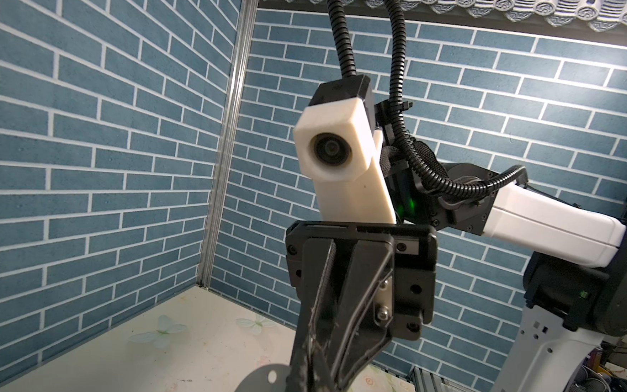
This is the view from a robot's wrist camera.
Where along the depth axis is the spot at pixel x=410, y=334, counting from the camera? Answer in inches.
5.3in.
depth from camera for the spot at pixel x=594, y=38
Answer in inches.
21.7in.
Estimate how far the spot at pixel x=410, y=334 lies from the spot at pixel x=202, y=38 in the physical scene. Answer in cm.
73.8cm.
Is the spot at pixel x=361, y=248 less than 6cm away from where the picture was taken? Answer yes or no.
No.
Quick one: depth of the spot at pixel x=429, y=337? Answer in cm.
64.5cm.
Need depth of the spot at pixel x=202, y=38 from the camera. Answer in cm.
62.6cm.
